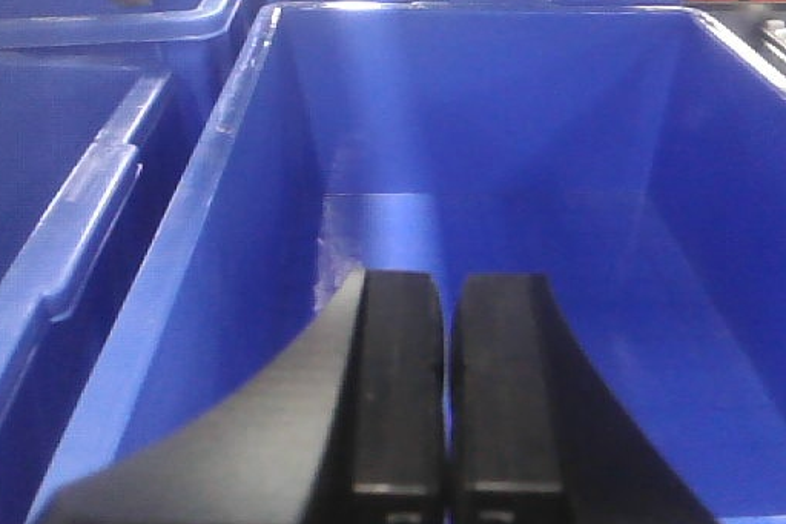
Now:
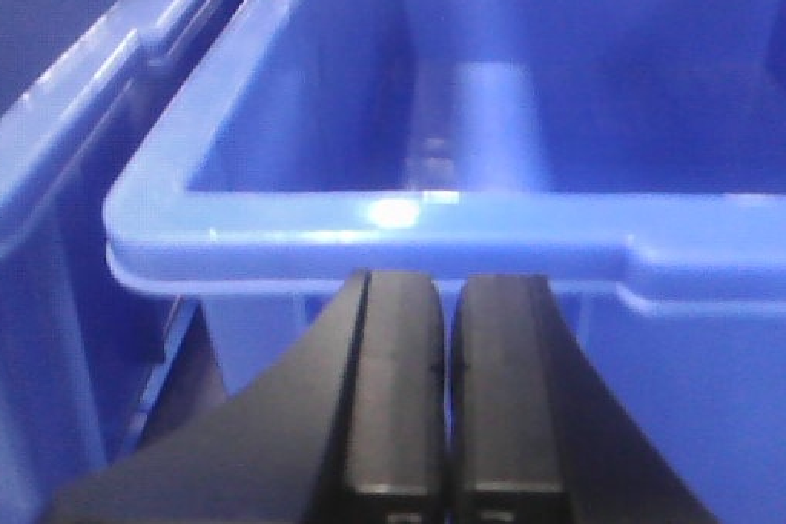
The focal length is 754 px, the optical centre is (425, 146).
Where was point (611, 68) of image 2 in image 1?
[512, 195]
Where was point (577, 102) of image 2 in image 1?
[480, 235]
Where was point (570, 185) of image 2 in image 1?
hidden
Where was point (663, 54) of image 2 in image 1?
[559, 182]
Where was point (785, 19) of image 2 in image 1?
[666, 154]
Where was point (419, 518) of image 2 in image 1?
on the gripper
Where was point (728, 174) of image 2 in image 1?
[617, 317]
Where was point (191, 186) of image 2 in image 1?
out of view
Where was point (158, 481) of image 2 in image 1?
on the gripper
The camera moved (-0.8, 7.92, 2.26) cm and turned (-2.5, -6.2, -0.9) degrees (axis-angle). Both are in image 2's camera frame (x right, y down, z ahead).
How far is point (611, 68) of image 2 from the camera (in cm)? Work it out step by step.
Same point in image 1: (512, 195)
Lens distortion: small
With the camera's turn undone = (512, 195) rotated by (2.5, 6.2, 0.9) degrees = (595, 165)
Disparity in y = 165 − 68 = 97 px
Pixels from centre = 165 − 146 = 19 px
Depth = (focal length × move down − pixels from centre × move ahead) / disparity = (754 × 7.92 − 19 × 2.26) / 97 = (5971.68 − 42.94) / 97 = 5928.74 / 97 = 61.1 cm
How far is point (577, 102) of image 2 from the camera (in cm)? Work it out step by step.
Same point in image 1: (480, 235)
Lens distortion: small
With the camera's turn undone = (480, 235) rotated by (2.5, 6.2, 0.9) degrees = (561, 204)
Disparity in y = 204 − 102 = 102 px
Pixels from centre = 204 − 146 = 58 px
Depth = (focal length × move down − pixels from centre × move ahead) / disparity = (754 × 7.92 − 58 × 2.26) / 102 = (5971.68 − 131.08) / 102 = 5840.6 / 102 = 57.3 cm
